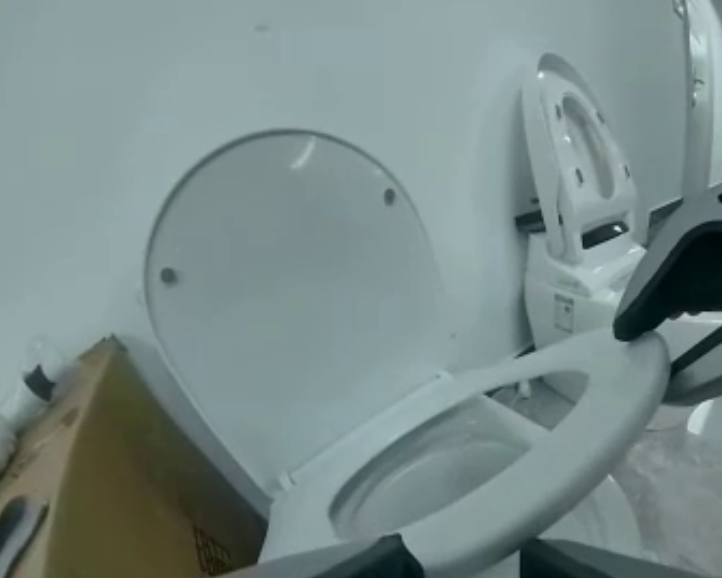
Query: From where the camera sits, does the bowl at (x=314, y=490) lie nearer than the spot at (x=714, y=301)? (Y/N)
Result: N
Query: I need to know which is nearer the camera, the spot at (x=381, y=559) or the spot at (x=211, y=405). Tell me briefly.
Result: The spot at (x=381, y=559), I think.
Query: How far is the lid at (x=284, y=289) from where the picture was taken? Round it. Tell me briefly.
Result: Approximately 40 cm.
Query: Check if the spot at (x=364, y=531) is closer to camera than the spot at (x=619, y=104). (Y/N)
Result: Y
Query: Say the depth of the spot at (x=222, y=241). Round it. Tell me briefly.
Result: 37 cm.
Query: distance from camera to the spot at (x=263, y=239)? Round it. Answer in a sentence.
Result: Its depth is about 39 cm.
